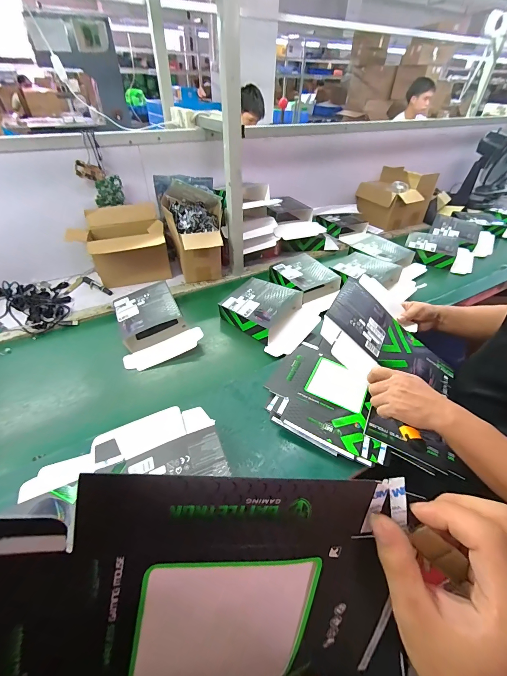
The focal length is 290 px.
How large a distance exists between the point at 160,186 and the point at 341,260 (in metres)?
0.698

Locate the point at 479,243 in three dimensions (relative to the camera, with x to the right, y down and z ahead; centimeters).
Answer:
(97.2, -40.6, 125.9)

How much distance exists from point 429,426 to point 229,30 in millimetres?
937

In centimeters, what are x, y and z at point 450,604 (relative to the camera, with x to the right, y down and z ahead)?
(12.1, 16.5, 18.1)

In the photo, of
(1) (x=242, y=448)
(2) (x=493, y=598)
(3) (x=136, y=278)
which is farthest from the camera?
(3) (x=136, y=278)

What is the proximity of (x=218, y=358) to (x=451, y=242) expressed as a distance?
1.040 meters

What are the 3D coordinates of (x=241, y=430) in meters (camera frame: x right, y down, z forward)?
(-0.024, 0.191, 0.606)

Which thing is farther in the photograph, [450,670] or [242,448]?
[242,448]

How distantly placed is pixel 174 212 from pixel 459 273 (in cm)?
108.2

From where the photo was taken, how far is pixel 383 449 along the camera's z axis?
1.865 ft

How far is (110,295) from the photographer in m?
0.979

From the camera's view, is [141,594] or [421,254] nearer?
[141,594]

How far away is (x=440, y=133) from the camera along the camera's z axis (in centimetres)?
198.5

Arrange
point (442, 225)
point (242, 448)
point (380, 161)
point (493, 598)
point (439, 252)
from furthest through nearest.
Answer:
point (380, 161), point (442, 225), point (439, 252), point (242, 448), point (493, 598)

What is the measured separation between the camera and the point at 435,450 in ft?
1.882

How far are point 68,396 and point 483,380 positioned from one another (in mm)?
929

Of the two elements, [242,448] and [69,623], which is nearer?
[69,623]

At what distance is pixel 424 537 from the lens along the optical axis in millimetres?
221

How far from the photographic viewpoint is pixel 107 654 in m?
0.185

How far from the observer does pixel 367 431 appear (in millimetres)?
591

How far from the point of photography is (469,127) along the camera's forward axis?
1874 millimetres

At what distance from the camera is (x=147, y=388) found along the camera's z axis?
2.292ft

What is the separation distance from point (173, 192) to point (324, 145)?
5.200ft
